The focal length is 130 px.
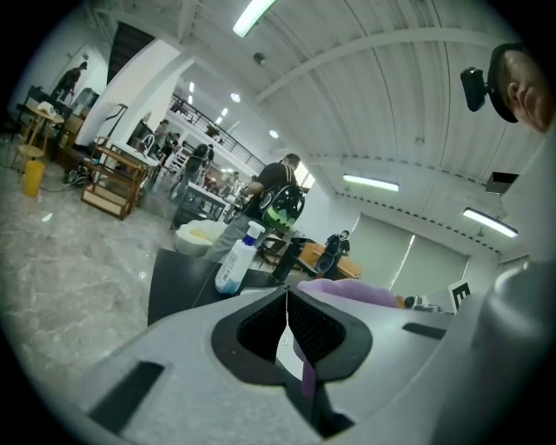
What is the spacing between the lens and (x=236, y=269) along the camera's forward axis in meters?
0.245

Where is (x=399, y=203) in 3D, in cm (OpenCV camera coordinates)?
(306.6, -50.4, 280.7)

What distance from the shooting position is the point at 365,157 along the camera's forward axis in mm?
2247

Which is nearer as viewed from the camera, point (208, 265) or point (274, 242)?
point (208, 265)

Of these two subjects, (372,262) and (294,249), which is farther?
(372,262)

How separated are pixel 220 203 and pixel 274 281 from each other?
2.027m

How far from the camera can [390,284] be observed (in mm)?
2789

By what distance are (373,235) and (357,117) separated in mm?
3311

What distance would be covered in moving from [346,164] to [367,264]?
2856mm

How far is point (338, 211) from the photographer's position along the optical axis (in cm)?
446.8

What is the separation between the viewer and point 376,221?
12.033 ft

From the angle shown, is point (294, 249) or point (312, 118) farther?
point (312, 118)

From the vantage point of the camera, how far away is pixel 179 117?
4.369 meters

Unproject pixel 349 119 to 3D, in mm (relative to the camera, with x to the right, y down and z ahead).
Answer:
(1059, -1657, 1653)

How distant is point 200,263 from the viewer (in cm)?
31.4

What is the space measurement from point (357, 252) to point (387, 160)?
9.126 ft

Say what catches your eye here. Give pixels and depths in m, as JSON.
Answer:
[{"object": "soap dispenser", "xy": [236, 258], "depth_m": 0.246}]

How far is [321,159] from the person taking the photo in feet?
9.926
